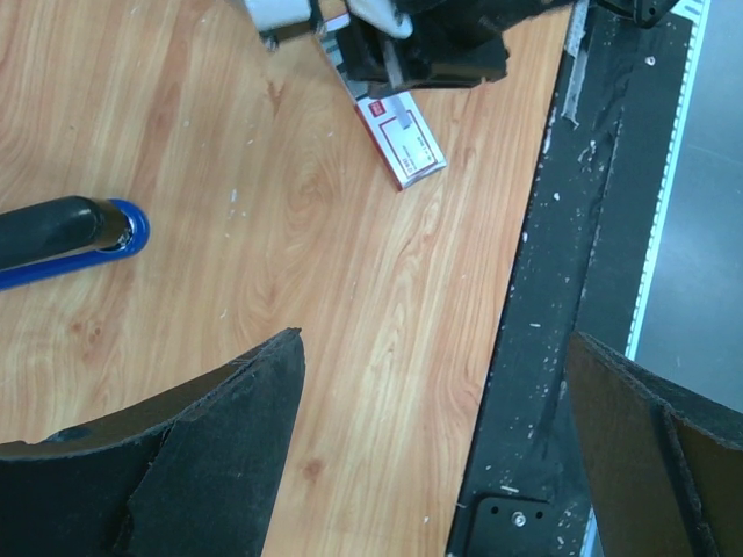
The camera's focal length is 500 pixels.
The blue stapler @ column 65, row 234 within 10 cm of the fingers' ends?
No

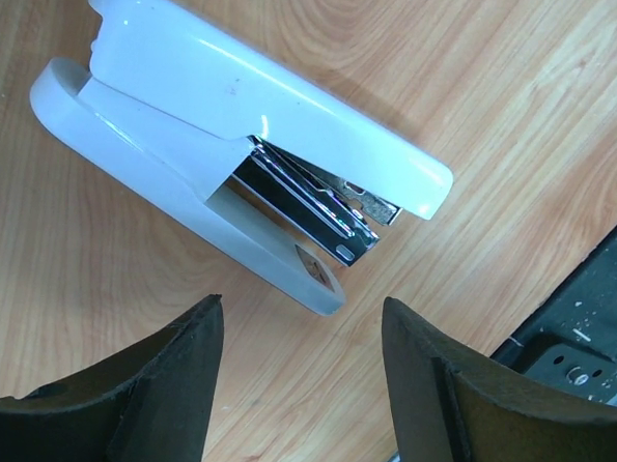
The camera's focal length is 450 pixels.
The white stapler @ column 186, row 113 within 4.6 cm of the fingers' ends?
No

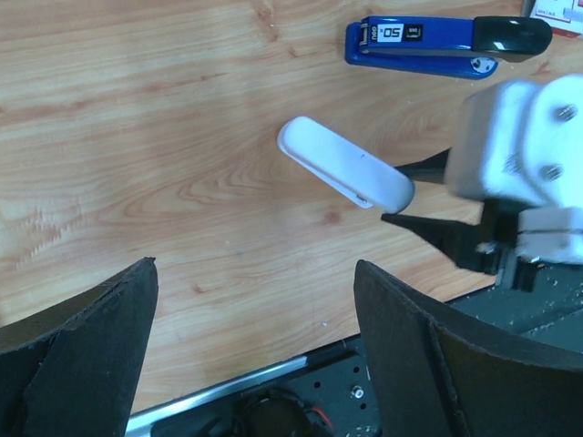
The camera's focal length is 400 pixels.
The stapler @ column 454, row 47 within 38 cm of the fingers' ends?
Yes

